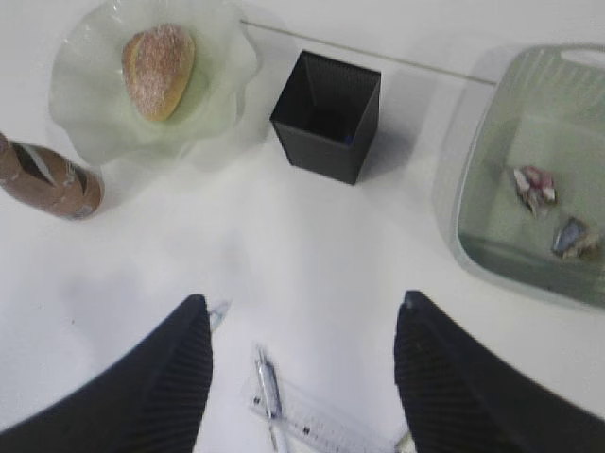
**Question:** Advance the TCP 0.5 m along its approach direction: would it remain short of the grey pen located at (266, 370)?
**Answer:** no

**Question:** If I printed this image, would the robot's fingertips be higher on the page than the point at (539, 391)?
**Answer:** yes

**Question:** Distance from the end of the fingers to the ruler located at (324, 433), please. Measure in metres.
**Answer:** roughly 0.336 m

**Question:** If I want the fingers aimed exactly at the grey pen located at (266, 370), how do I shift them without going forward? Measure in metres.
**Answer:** left: 0.027 m; down: 0.236 m

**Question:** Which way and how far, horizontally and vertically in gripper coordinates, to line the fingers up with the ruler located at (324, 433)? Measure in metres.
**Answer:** right: 0.024 m; down: 0.276 m

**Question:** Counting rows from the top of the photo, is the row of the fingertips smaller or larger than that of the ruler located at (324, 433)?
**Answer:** smaller

